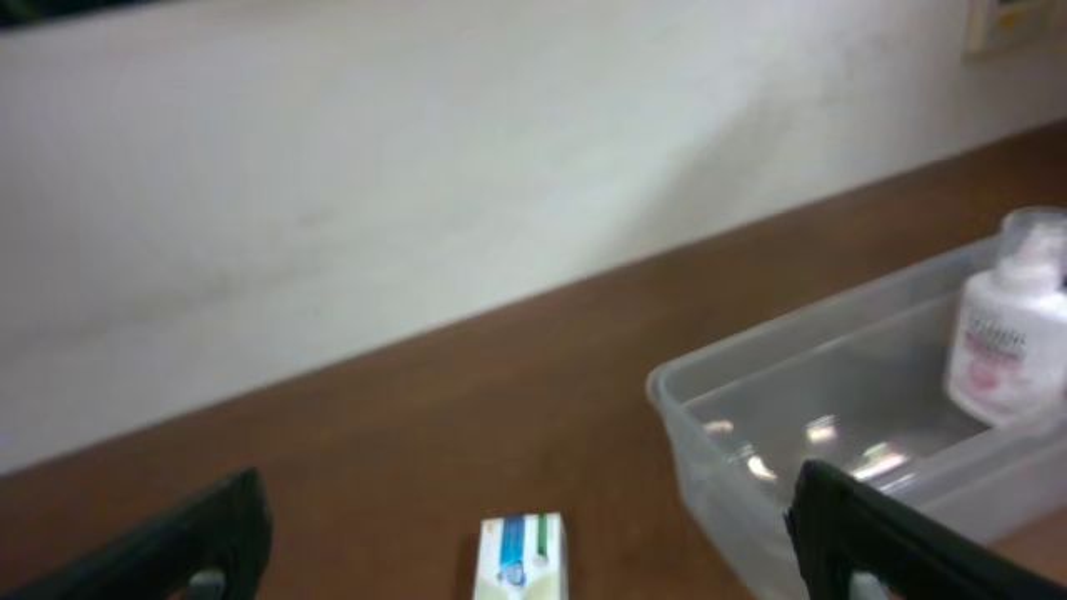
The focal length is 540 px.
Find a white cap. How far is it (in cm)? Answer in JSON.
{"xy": [1027, 274], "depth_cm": 32.2}
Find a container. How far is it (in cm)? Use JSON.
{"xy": [812, 389], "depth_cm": 38.1}
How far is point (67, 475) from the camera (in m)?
0.536
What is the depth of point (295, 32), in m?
0.502
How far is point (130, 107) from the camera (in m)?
0.489
